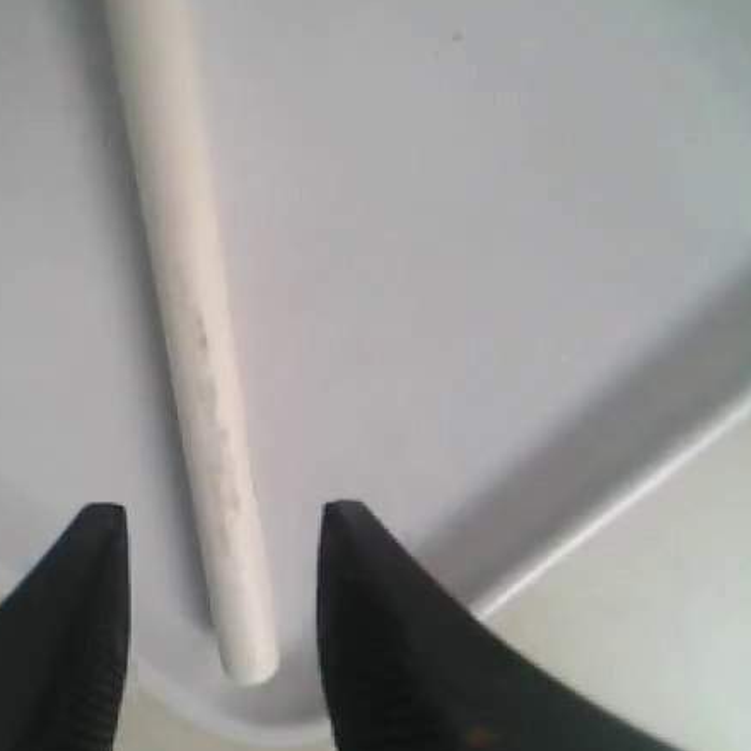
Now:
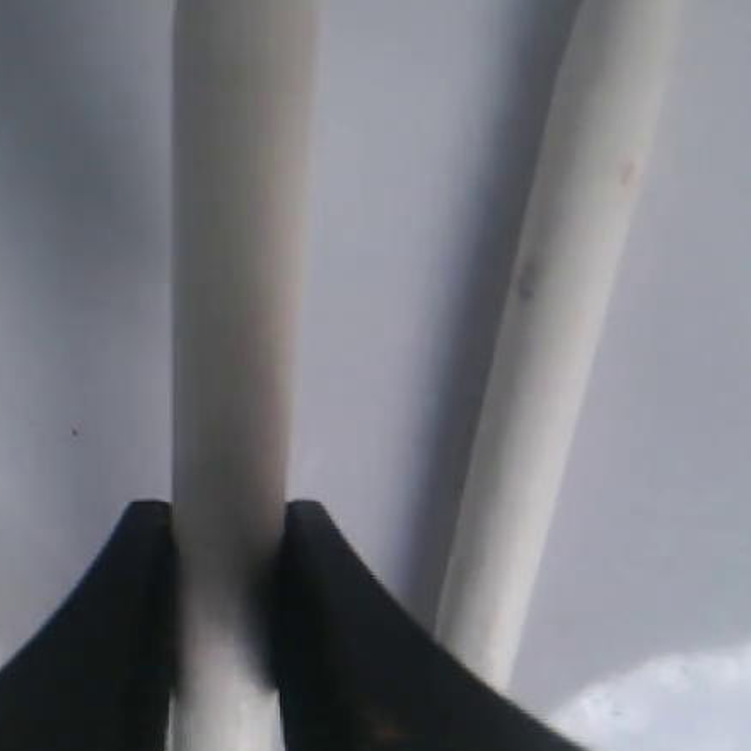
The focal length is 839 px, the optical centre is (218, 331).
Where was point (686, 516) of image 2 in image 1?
[340, 159]
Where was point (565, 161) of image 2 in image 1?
out of view
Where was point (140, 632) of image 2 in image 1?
on the gripper
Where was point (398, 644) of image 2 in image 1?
on the gripper
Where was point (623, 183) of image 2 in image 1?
out of view
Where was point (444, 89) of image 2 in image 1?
out of view
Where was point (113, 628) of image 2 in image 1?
on the gripper
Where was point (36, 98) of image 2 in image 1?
out of view
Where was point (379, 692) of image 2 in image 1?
on the gripper
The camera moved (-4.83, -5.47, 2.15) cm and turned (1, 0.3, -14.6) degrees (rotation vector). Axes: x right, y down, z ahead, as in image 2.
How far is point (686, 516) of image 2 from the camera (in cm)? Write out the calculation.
Same point in image 1: (340, 159)
Lens distortion: small
Without the rotation = (340, 159) rotated by (-1, -0.3, 14.6) degrees = (373, 210)
Disparity in x = 373 - 686 = -313 px
Pixels from centre = 373 - 218 = 155 px
Depth = (focal length * move right - pixels from centre * move ahead) / disparity = (839 * (-4.83) - 155 * 2.15) / (-313) = (-4052.37 - 333.25) / (-313) = -4385.62 / (-313) = 14.0 cm
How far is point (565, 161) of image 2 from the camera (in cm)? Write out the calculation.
Same point in image 1: out of view, so can't triangulate
Estimated depth ≈ 12.7 cm
